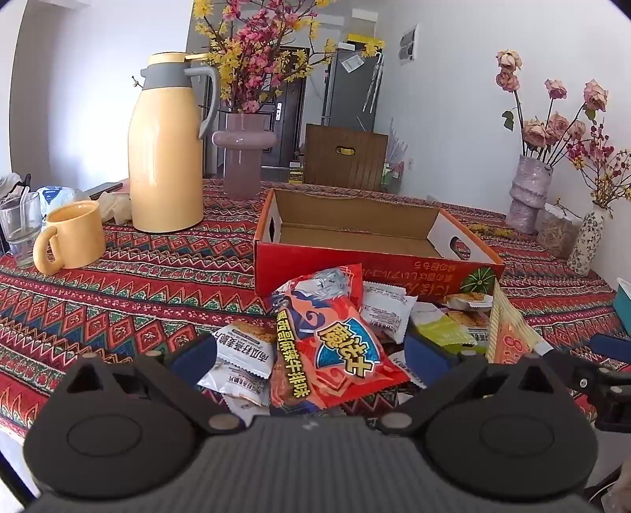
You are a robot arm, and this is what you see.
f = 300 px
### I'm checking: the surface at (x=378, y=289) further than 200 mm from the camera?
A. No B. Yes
B

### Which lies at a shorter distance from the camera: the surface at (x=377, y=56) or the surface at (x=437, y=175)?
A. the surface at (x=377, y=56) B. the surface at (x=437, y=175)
B

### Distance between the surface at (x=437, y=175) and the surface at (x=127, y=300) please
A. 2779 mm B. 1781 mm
B

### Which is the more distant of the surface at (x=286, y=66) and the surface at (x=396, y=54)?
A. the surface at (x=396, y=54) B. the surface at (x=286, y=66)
A

